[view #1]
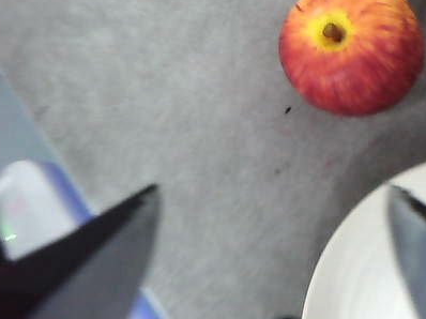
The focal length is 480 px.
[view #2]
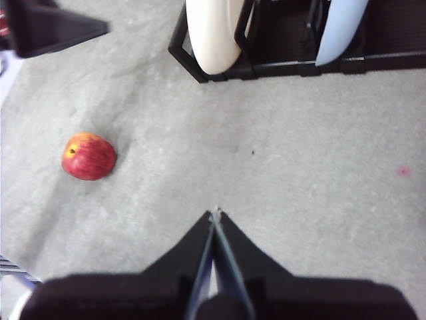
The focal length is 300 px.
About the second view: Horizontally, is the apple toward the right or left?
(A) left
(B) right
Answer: A
